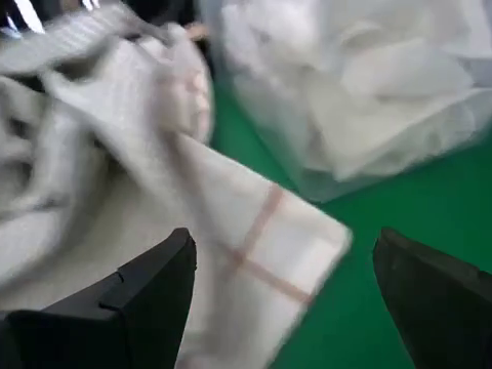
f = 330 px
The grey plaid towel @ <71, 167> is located 0.126 m from the end effector's fingertips.
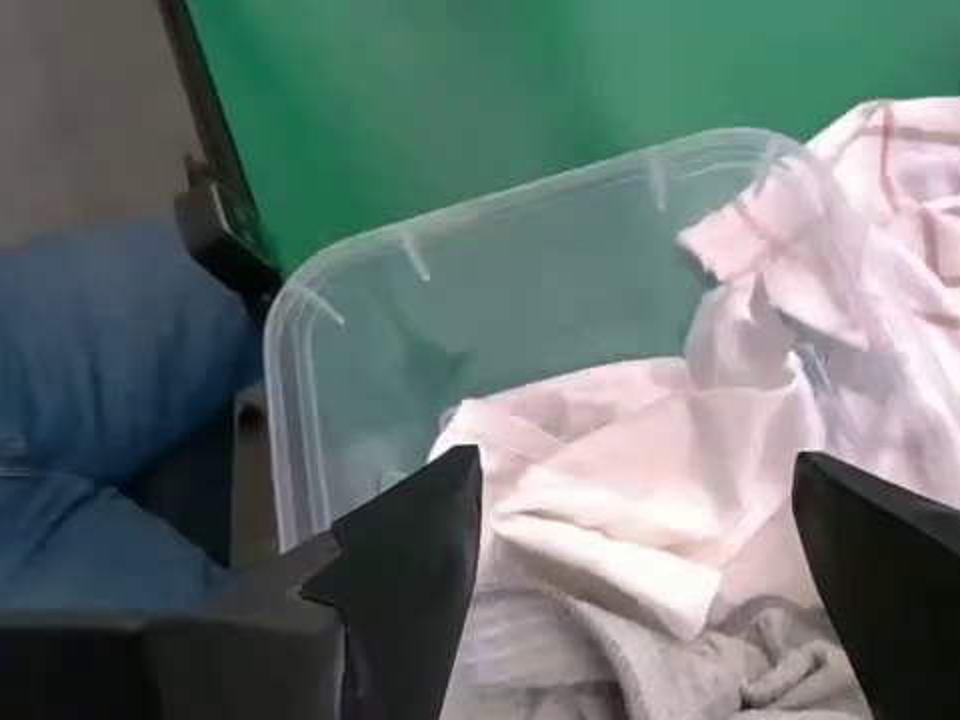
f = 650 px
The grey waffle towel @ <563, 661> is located 0.115 m from the end effector's fingertips.
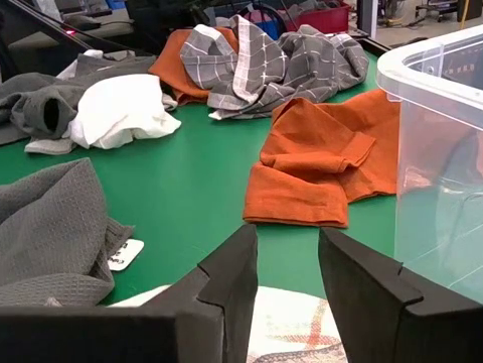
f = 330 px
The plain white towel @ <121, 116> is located 0.396 m from the end effector's fingertips.
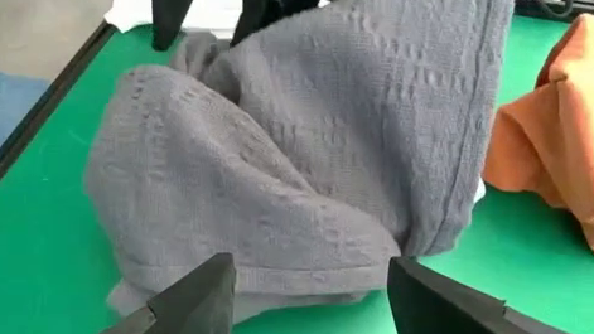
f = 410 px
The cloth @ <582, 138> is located 0.229 m from the end effector's fingertips.
